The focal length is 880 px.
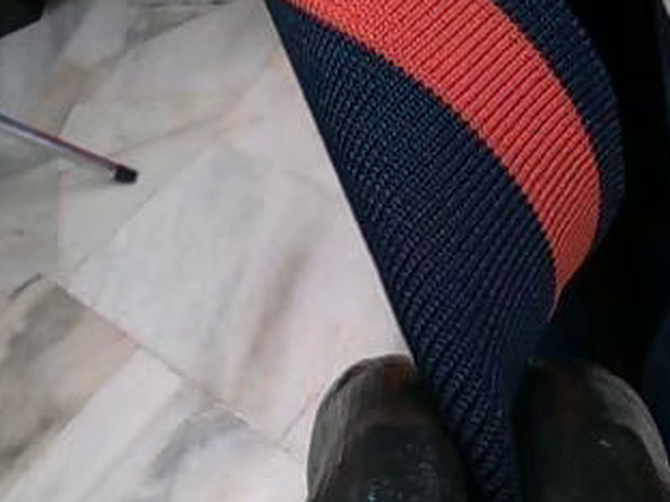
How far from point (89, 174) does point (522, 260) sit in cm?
140.4

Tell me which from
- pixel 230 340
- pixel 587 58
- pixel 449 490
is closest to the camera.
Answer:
pixel 449 490

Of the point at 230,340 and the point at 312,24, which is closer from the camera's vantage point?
the point at 312,24

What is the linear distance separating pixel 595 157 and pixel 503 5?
0.054 feet

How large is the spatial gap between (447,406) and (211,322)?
1.081 metres

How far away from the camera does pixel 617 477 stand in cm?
6.0

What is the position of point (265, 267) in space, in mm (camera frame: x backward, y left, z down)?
(-1137, 88, 23)

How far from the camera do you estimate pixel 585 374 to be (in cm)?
7.2

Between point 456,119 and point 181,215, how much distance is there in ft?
3.958

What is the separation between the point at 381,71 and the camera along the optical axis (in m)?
0.080

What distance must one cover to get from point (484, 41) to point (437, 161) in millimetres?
12

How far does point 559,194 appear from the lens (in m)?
0.079

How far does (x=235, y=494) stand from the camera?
988mm

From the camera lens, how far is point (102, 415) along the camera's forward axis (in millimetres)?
1145

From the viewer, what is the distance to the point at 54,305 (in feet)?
4.272

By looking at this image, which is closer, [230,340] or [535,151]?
[535,151]

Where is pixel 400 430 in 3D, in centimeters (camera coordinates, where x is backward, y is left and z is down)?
(-6.4, -0.5, 1.3)

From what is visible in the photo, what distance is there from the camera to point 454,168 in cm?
7.7

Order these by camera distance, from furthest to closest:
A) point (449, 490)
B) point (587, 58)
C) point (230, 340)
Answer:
point (230, 340), point (587, 58), point (449, 490)

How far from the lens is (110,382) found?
116.7cm

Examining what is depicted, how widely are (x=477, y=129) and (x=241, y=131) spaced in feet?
4.039

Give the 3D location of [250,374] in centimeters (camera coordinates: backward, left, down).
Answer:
(-106.3, 10.2, 15.2)
